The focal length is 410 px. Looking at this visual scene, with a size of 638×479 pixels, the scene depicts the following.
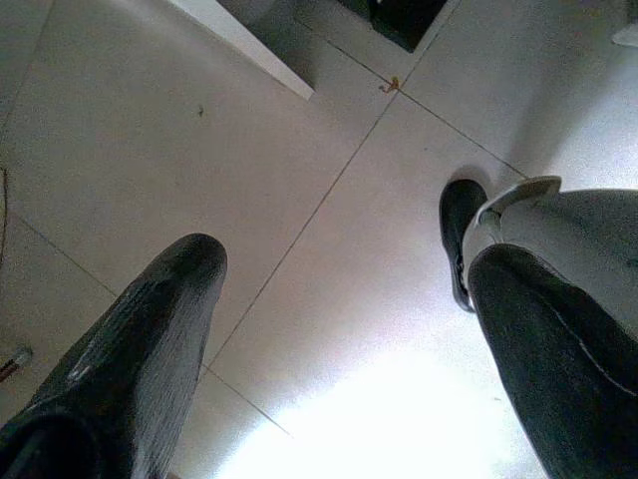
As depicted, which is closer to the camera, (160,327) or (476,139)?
(160,327)

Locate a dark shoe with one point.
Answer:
[460, 235]

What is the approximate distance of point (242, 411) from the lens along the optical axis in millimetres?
720

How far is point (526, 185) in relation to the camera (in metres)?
0.266

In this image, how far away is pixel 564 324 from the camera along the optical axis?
0.066 metres

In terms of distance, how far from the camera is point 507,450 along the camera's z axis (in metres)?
0.648

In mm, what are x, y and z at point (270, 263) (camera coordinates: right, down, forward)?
(-83, 42, 663)

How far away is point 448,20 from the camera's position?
1.838ft

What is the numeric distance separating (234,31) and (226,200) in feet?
1.165

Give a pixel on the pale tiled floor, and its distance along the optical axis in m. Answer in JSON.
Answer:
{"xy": [329, 199], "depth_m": 0.629}

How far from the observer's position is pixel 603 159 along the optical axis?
55.3cm

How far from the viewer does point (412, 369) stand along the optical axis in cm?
64.9

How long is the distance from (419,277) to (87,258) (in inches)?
23.58

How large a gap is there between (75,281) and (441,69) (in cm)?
73.5

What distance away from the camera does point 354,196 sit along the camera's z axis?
621 millimetres

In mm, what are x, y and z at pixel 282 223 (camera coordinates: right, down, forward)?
(-62, -24, 648)

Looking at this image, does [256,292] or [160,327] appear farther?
[256,292]

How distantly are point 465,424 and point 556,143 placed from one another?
45.3 cm
